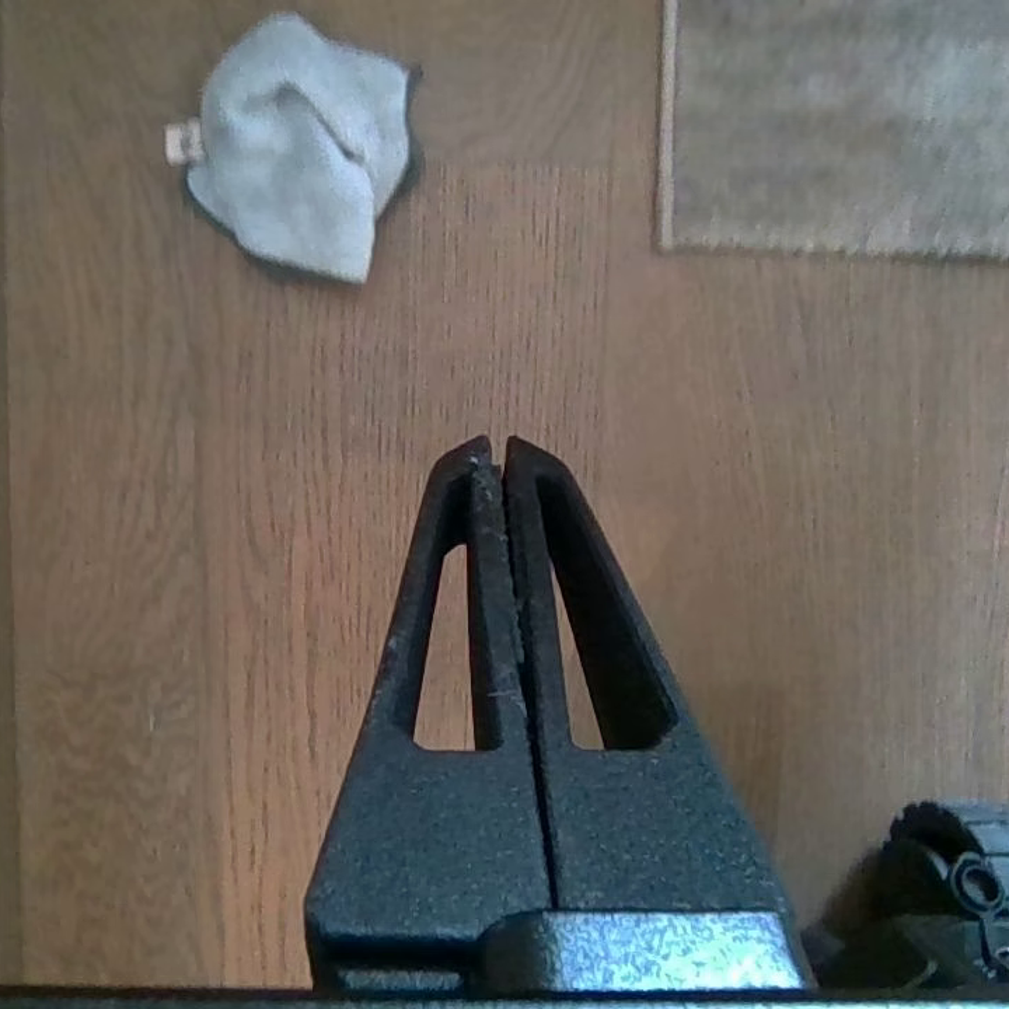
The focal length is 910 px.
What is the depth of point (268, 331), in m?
0.56
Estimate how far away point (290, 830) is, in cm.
60.0
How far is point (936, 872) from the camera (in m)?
0.51
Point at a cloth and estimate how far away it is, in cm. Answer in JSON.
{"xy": [310, 152], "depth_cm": 49.8}
